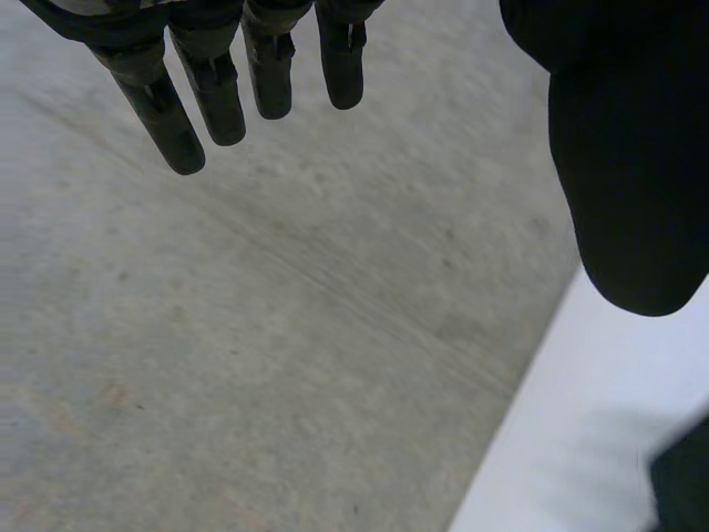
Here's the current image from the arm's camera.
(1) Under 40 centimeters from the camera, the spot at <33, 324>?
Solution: No.
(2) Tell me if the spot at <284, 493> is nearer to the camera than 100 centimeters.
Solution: Yes.
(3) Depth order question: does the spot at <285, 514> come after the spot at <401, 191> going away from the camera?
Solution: No.
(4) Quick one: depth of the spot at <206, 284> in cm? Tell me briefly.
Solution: Looks like 54.2 centimeters.
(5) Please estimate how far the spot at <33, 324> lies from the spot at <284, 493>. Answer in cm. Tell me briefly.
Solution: Roughly 36.1 centimeters.
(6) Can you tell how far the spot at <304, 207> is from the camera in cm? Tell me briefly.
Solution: Approximately 57.1 centimeters.
